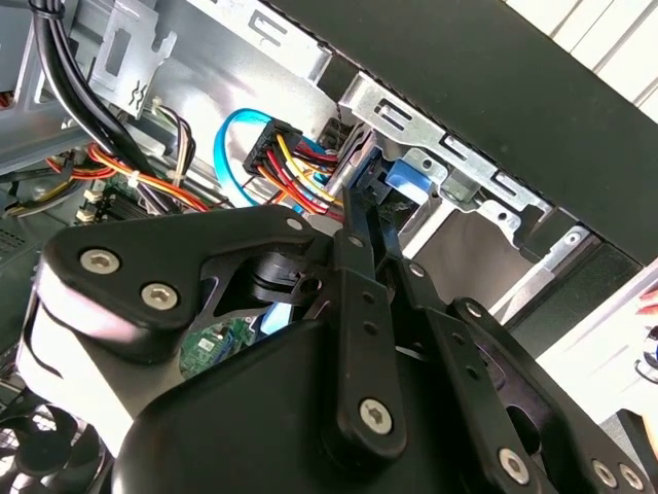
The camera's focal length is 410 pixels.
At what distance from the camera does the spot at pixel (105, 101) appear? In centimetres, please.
About 25.6 cm from the camera.
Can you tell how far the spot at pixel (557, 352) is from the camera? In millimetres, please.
The camera is 373 mm from the spot at pixel (557, 352).
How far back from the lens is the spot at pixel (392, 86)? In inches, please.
Roughly 4.9 in.
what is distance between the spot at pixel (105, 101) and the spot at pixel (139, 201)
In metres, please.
Looks like 0.082 m.
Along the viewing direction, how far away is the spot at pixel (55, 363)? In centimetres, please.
Depth: 7.5 cm.
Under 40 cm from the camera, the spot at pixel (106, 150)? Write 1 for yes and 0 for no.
1
